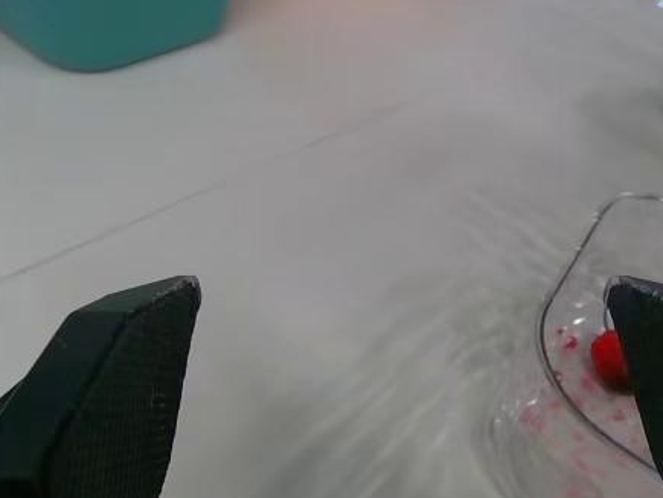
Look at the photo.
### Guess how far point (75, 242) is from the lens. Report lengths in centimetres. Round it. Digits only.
29

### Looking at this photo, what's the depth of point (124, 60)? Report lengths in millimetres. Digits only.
397

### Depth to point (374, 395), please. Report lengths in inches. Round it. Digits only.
10

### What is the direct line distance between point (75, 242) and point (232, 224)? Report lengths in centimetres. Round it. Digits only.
7

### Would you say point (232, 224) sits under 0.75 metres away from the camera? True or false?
True.

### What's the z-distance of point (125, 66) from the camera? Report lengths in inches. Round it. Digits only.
16

